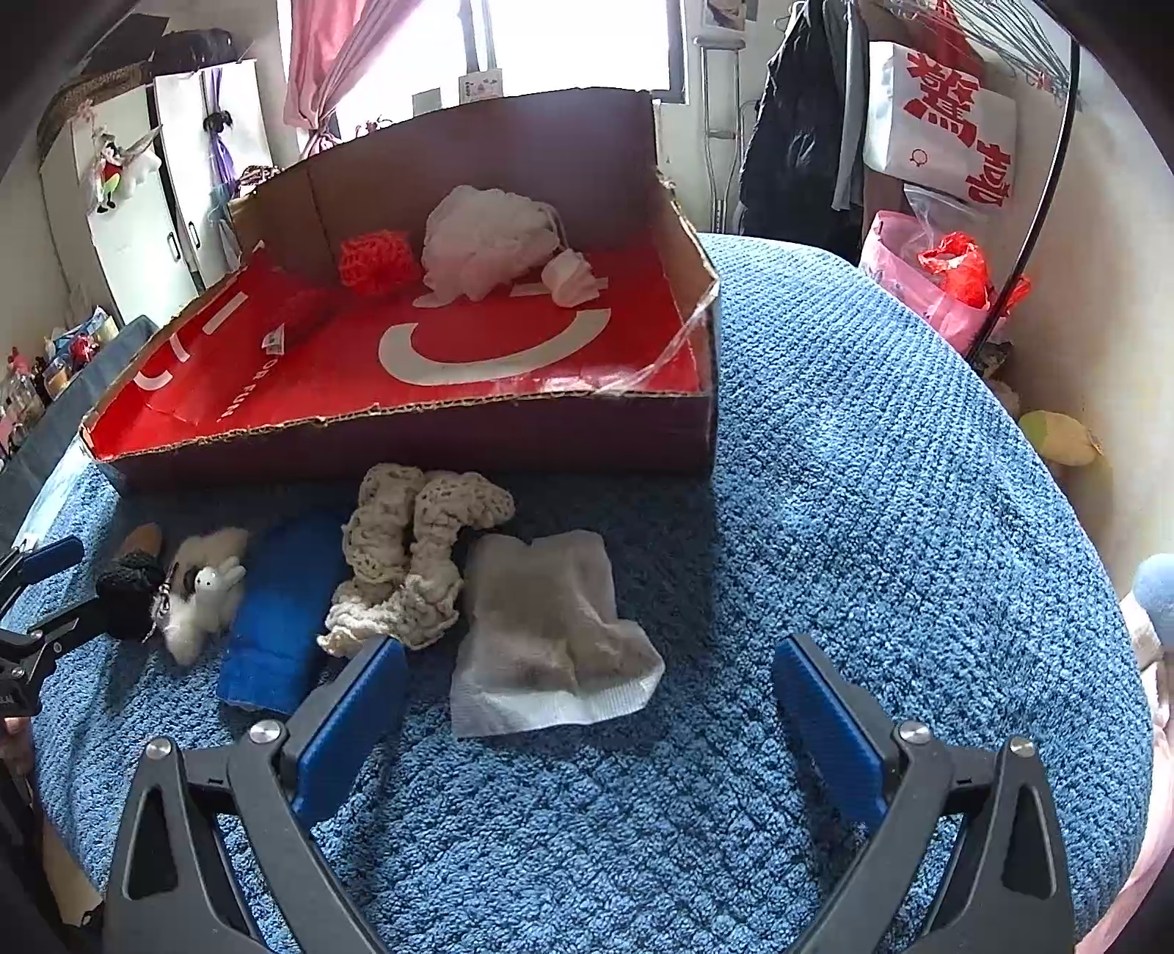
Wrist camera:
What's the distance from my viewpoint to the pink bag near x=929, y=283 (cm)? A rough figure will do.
48 cm
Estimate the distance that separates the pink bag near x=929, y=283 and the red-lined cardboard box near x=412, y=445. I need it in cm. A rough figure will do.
75 cm
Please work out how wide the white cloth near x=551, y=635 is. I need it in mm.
46 mm
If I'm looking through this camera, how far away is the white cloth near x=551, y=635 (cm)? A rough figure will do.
11 cm
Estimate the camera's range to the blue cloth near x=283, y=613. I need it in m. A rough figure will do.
0.11 m
